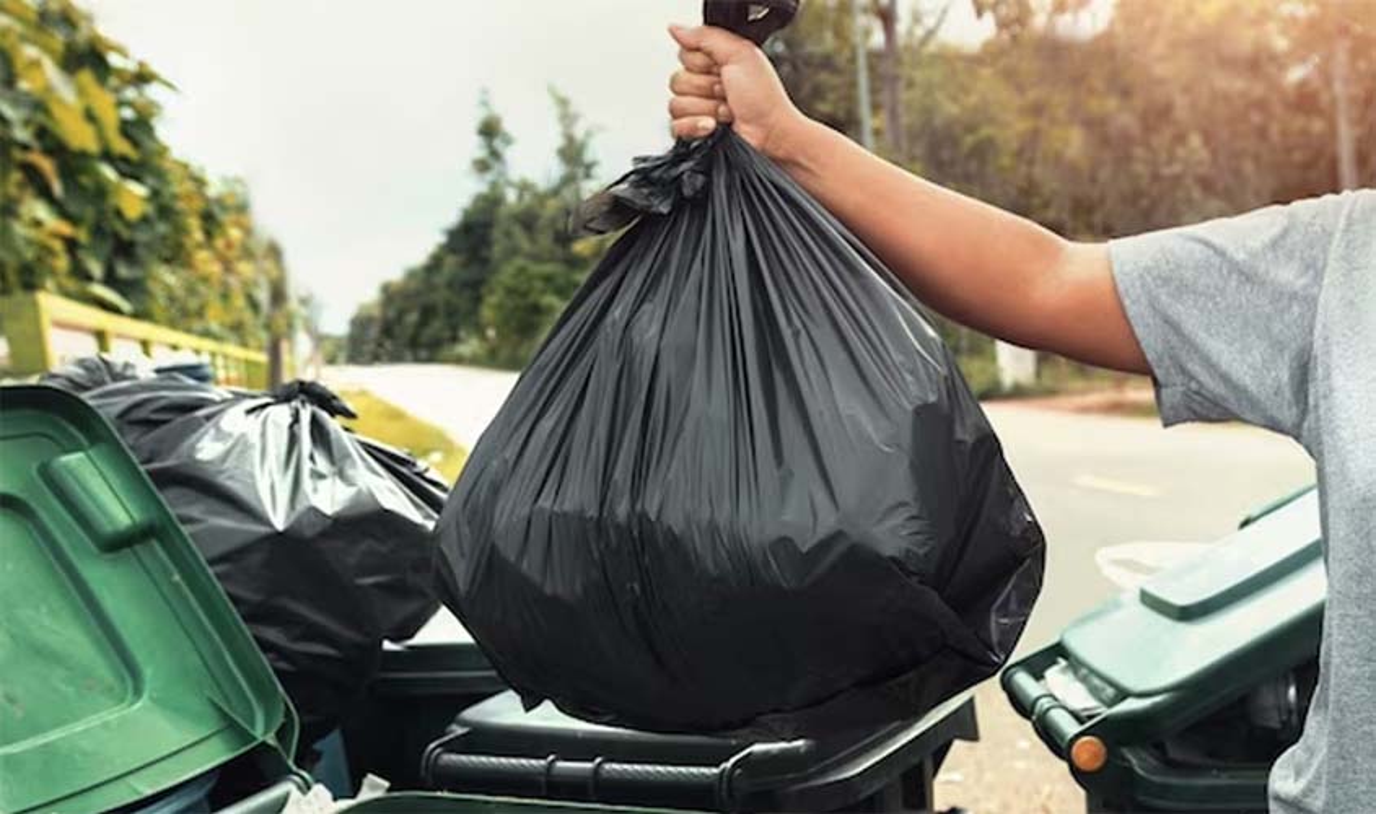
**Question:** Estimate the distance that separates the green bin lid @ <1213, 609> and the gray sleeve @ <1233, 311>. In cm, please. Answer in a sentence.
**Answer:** Measured point to point, the green bin lid @ <1213, 609> and the gray sleeve @ <1233, 311> are 62.0 centimetres apart.

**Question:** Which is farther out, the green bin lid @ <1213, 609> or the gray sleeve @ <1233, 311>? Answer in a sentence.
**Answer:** Of the green bin lid @ <1213, 609> and the gray sleeve @ <1233, 311>, the more distant from the viewpoint is the green bin lid.

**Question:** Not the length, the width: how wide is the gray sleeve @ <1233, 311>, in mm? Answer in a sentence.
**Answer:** The physical width of the gray sleeve @ <1233, 311> comes out to 202 millimetres.

